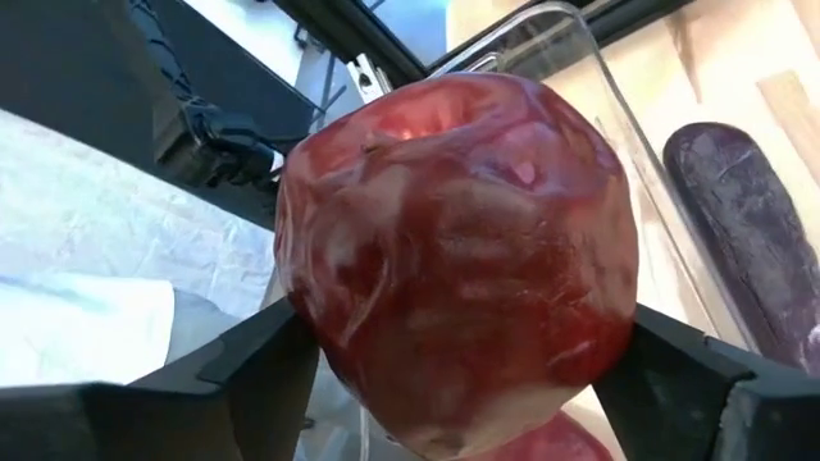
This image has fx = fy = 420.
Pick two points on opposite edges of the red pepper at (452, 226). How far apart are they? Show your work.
True span ~ 7.0 cm
Edges: (375, 101), (561, 403)
Apparent span = sqrt((561 - 375)**2 + (403 - 101)**2) = 355 px
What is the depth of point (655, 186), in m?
0.24
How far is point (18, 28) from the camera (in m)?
1.73
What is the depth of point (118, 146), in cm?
264.5
